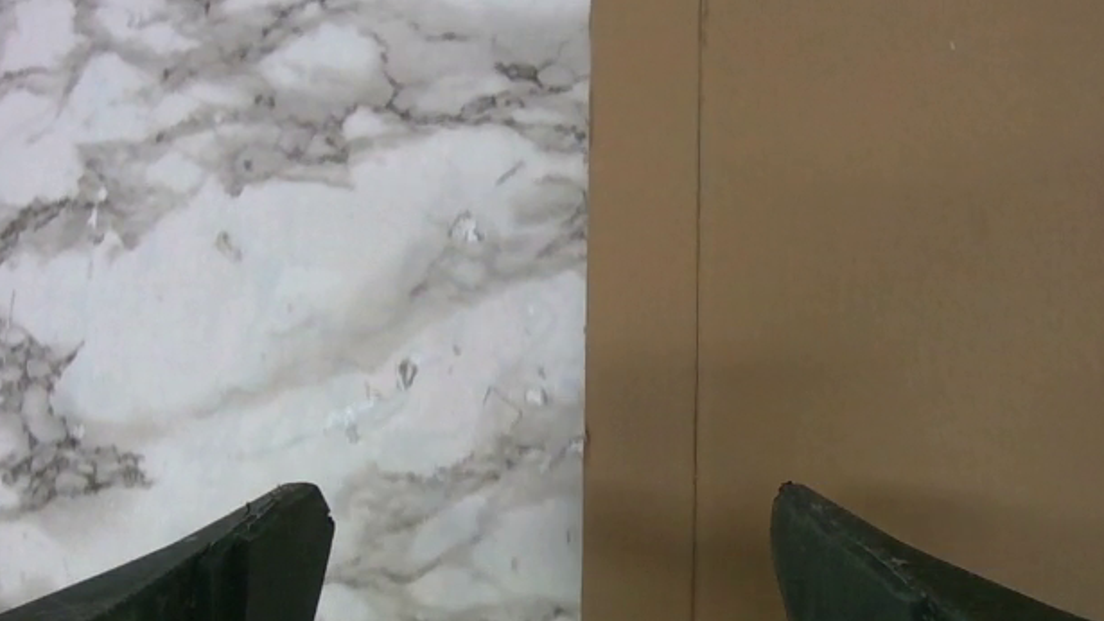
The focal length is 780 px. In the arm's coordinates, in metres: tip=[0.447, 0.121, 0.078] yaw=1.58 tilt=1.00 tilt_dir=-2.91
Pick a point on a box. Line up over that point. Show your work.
Box: at (963, 178)
Where the gripper would land: (629, 493)
Gap right in the image: about 0.083 m
Gap up in the image: about 0.074 m
Image right, in the arm's axes = (cos(yaw), sin(yaw)) = (cos(1.58), sin(1.58)) = (-0.009, 1.000)
Image up, in the arm's axes = (-sin(yaw), cos(yaw)) = (-1.000, -0.009)
Move = gap right * image right + gap up * image up = 0.083 * (-0.009, 1.000) + 0.074 * (-1.000, -0.009) = (-0.075, 0.082) m
New position = tip + move = (0.447, 0.121) + (-0.075, 0.082) = (0.372, 0.203) m
Distance to move = sqrt((-0.075)^2 + 0.082^2) = 0.111 m
Already lined up (within 0.02 m)? 0.111 >= 0.02, so no
